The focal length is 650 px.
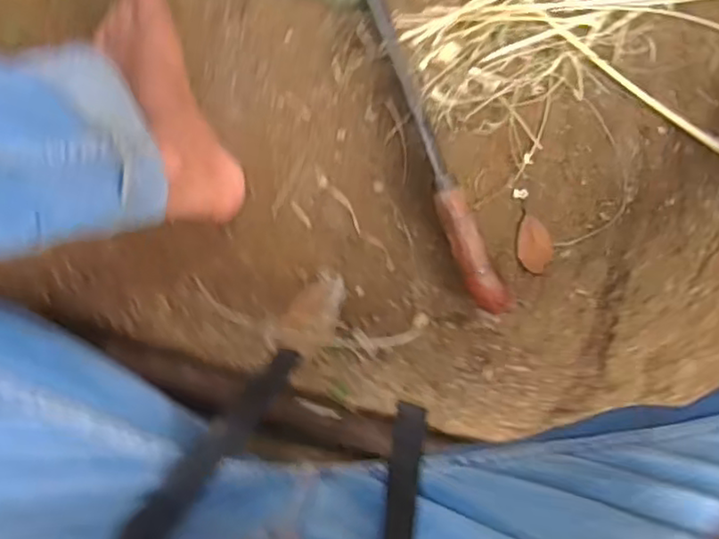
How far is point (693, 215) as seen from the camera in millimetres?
599

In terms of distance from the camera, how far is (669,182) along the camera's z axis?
59.4 cm

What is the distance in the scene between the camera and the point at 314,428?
63.3 cm

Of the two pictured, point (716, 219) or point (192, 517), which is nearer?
point (192, 517)

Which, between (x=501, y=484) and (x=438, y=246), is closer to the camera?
(x=501, y=484)

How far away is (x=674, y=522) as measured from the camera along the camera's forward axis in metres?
0.39

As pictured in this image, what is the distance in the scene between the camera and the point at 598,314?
0.63m

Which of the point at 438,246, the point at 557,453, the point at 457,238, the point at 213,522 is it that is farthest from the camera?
the point at 438,246

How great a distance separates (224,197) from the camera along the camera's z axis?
0.61 metres

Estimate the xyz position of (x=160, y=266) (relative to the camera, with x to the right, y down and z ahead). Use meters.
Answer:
(-0.198, -0.004, 0.678)

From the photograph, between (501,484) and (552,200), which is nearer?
(501,484)

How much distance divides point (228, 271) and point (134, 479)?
0.31 meters

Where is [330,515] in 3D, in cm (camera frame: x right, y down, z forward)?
(-1.6, 14.5, 39.8)

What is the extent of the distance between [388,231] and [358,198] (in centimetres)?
4.3

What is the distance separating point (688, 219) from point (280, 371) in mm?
402

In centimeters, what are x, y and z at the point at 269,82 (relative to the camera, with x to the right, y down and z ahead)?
(-8.5, -18.1, 63.0)

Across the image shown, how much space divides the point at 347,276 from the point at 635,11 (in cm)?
36.9

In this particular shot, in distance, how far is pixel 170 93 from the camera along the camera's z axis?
57.8cm

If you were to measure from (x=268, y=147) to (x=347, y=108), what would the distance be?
87 mm

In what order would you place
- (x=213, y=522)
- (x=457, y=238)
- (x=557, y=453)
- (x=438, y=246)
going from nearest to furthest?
(x=213, y=522), (x=557, y=453), (x=457, y=238), (x=438, y=246)

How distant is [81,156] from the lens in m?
0.48

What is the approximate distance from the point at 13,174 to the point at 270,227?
0.865ft

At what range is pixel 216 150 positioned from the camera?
0.59 meters
